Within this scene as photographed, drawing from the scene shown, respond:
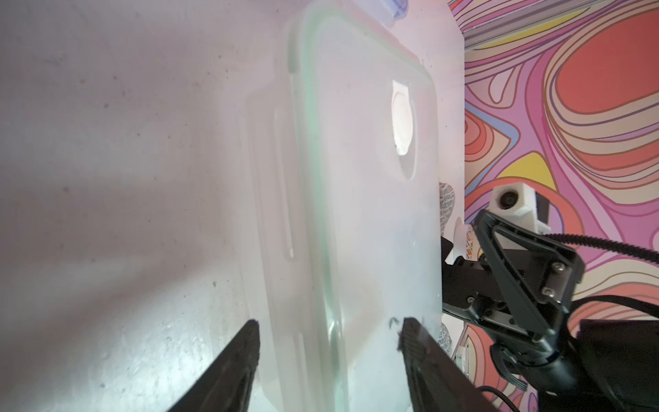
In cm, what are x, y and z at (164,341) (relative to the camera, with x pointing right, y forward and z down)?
(-7.5, 10.4, 5.9)

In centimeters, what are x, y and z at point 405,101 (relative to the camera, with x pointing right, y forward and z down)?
(4.9, 15.2, -6.2)

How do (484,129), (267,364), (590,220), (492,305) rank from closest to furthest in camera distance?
(267,364) < (492,305) < (590,220) < (484,129)

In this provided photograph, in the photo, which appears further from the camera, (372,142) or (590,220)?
(590,220)

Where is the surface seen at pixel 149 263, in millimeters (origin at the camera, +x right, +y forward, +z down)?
(-79, 99, 25)

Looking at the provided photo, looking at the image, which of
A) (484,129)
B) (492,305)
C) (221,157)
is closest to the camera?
(221,157)

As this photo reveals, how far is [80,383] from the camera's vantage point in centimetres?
8.5

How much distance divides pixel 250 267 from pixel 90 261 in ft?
0.221

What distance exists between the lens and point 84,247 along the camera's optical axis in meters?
0.085

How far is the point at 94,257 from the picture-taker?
8.7cm

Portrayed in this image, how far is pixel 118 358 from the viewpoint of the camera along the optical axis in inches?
3.64

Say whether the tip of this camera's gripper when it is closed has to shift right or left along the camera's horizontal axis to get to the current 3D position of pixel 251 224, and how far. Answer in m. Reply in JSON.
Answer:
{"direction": "left", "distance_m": 0.047}

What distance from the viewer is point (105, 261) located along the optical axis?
0.293 ft

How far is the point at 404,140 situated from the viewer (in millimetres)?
152

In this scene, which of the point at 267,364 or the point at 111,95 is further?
the point at 267,364

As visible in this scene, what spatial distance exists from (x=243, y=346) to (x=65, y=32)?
120mm

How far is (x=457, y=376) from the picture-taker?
66 mm

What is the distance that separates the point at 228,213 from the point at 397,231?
0.335ft

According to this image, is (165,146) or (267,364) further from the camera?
(267,364)

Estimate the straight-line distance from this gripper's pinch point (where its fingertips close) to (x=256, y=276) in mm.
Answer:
64

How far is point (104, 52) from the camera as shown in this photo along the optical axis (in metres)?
0.088

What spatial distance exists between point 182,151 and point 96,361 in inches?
3.32

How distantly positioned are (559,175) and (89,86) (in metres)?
0.754

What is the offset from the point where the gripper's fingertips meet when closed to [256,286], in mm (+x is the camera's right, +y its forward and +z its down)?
(-45, 44, -3)

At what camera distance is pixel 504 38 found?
0.576 m

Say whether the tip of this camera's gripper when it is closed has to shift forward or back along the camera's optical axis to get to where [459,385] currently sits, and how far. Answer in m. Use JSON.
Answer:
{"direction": "back", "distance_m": 0.033}

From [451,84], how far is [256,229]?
1.720 ft
